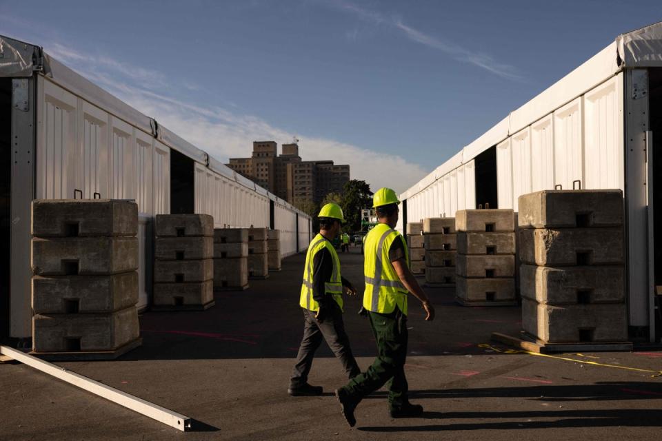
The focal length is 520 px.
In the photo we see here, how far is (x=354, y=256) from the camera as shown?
1438 inches

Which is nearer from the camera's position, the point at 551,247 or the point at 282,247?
the point at 551,247

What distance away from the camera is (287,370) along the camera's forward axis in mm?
6168

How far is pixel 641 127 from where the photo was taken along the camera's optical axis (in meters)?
7.15

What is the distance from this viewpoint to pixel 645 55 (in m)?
7.04

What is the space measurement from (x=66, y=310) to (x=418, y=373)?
4623 millimetres

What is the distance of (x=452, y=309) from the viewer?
1117 centimetres

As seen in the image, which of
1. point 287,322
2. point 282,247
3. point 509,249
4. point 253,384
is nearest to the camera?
point 253,384

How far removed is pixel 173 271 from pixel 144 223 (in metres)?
1.22

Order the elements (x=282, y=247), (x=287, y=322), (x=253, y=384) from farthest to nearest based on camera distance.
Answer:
(x=282, y=247) → (x=287, y=322) → (x=253, y=384)

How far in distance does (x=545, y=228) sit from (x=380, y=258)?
3421mm

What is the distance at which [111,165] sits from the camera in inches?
384

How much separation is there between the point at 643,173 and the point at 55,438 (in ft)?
24.6

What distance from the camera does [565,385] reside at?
17.7ft

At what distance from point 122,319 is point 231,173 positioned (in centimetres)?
1364

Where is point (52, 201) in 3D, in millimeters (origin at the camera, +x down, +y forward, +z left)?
(-251, 6957, 3688)

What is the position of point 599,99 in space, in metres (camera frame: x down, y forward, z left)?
(-1.81, 7.84, -4.01)

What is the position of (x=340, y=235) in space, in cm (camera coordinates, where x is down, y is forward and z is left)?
(128, 4538, -86)

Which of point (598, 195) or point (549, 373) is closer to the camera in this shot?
point (549, 373)

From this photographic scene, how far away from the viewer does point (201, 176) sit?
52.3 feet

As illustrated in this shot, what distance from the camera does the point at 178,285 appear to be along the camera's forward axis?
37.9 ft

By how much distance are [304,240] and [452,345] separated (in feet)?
150

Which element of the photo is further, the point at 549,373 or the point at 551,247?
the point at 551,247
